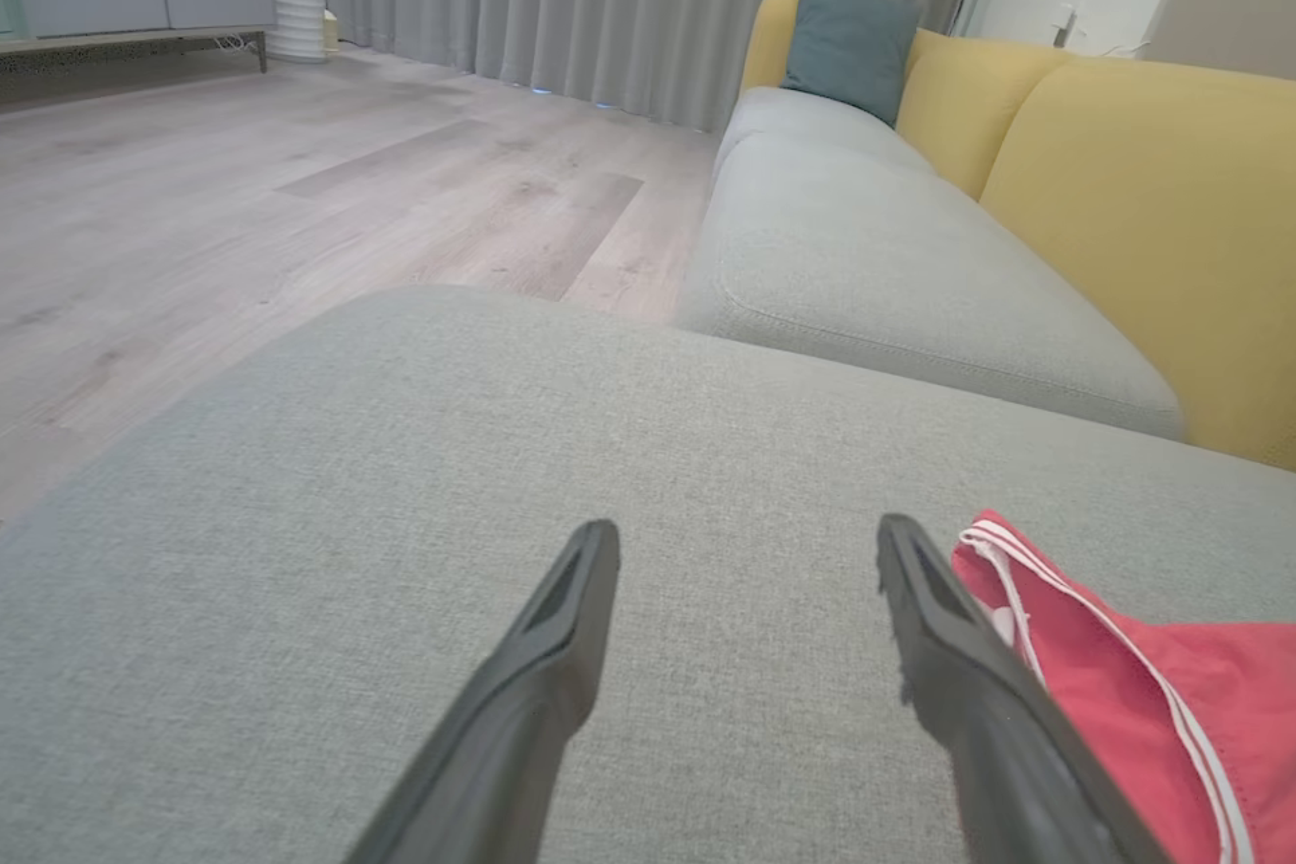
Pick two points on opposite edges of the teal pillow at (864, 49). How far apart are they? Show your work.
True span ≈ 43.4 cm
Edges: (794, 33), (905, 59)
Span in pixels = √((905 - 794)² + (59 - 33)²) = 114 px
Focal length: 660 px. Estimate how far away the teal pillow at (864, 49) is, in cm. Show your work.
Distance = focal length × true span / span in pixels = 660 × 43.4 / 114 = 251.3 cm
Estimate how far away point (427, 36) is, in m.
3.22
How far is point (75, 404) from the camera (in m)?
0.79
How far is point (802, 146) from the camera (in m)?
1.33
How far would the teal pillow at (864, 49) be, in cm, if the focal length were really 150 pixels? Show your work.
Distance = focal length × true span / span in pixels = 150 × 43.4 / 114 = 57.1 cm
